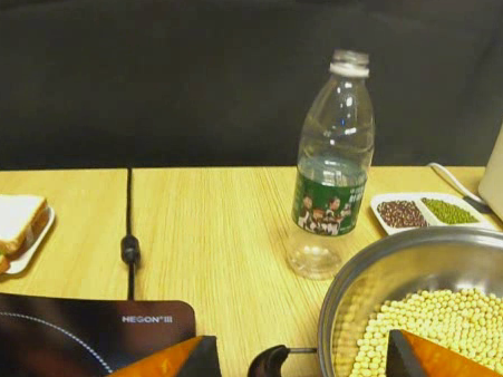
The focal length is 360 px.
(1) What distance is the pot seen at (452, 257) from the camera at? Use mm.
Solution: 270mm
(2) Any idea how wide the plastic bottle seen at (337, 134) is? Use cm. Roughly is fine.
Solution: 5cm
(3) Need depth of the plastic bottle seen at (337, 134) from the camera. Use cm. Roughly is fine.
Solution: 25cm
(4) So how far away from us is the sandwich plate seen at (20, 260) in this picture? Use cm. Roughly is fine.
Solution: 26cm
